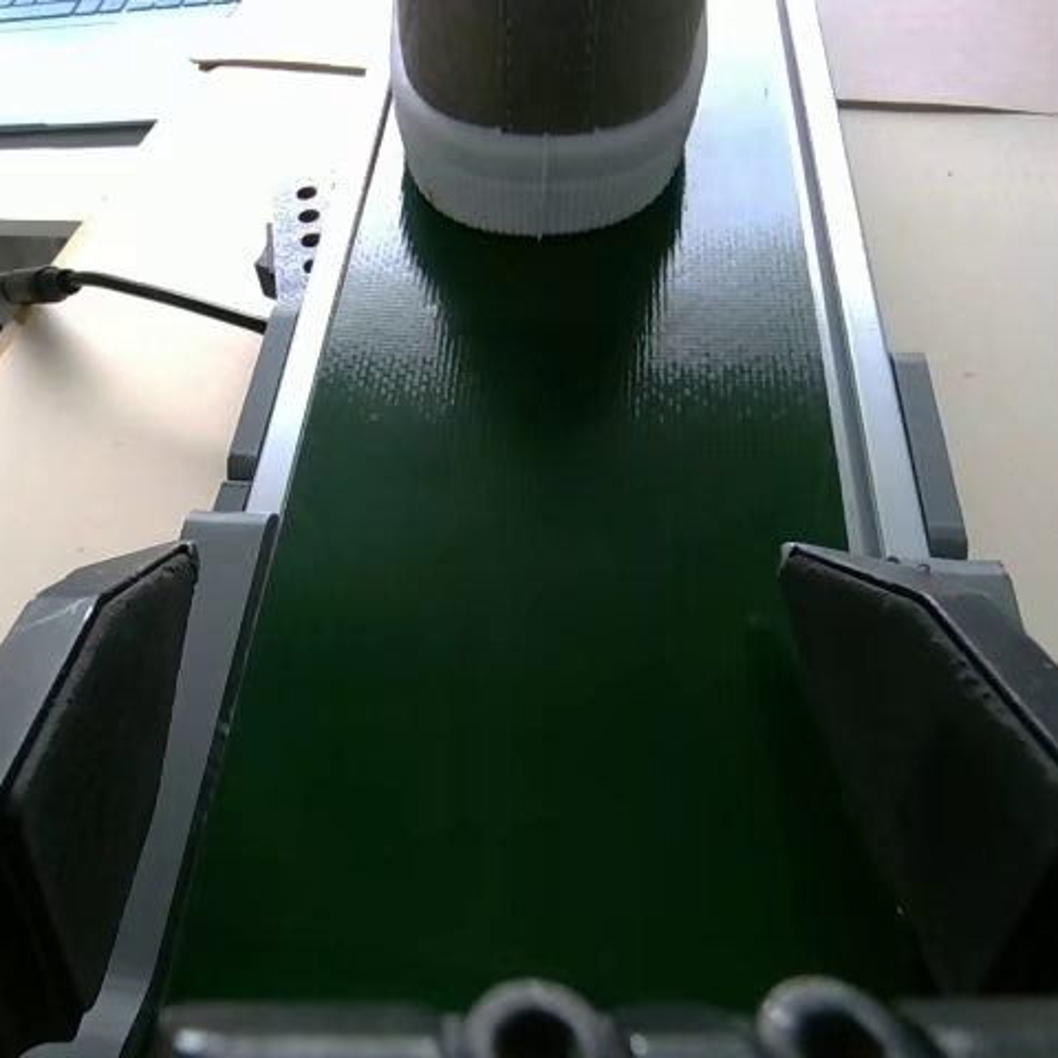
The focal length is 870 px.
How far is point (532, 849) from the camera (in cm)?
9.6
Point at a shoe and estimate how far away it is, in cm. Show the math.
Pixel: (543, 111)
Edge pixels: (397, 117), (693, 117)
Span in pixels = 693 - 397 = 296 px
Real span: about 4.8 cm
Distance = focal length * real span / span in pixels = 870 * 4.8 / 296 = 14.1 cm
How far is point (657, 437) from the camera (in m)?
0.123
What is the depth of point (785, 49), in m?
0.170
